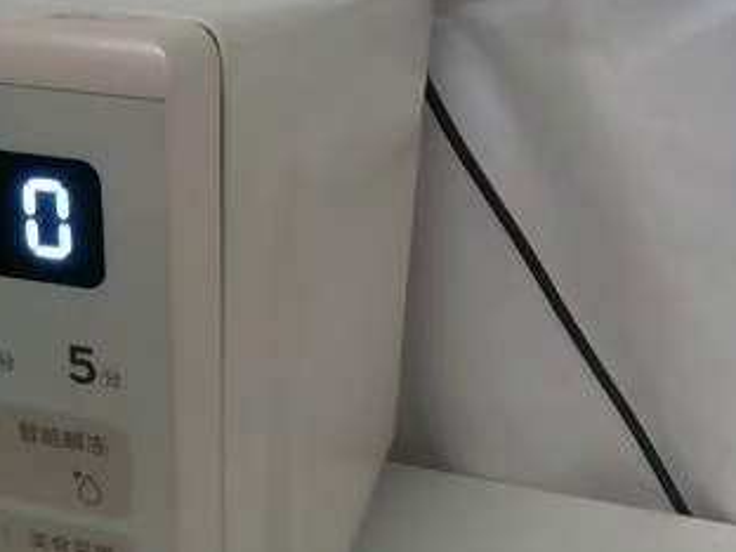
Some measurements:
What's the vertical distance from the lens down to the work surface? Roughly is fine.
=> 11 inches
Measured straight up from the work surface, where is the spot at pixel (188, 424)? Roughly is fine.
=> 7 inches
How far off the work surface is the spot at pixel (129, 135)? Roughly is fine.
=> 9 inches
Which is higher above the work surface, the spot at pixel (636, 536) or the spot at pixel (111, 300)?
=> the spot at pixel (111, 300)
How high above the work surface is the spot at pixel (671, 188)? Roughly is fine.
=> 7 inches
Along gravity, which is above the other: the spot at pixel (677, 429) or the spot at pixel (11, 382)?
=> the spot at pixel (11, 382)
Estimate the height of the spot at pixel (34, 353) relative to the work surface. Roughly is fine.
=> 8 inches
